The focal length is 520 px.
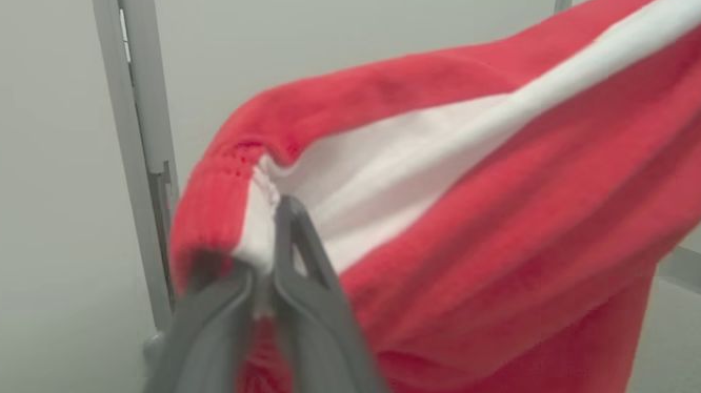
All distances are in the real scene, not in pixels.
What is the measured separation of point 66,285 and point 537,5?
93.7cm

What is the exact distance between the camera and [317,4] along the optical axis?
688mm

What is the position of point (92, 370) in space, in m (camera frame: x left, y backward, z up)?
(0.352, -0.670, -0.241)

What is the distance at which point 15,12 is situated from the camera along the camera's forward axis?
0.466 metres

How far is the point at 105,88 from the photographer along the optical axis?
1.848ft

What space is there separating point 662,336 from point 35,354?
2.390 ft

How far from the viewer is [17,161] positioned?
51.3cm

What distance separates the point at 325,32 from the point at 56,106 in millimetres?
367

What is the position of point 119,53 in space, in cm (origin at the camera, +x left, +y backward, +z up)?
(26.6, -56.1, 16.6)

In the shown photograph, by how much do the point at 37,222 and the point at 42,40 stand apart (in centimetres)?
20.7

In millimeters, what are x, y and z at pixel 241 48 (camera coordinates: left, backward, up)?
(137, -638, 188)

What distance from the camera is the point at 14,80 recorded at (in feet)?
1.592

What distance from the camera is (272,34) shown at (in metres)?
0.651

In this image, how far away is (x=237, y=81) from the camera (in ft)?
2.150

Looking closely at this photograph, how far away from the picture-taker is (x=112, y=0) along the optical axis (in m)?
0.533

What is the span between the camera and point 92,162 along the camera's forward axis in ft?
1.901

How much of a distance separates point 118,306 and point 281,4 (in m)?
0.459
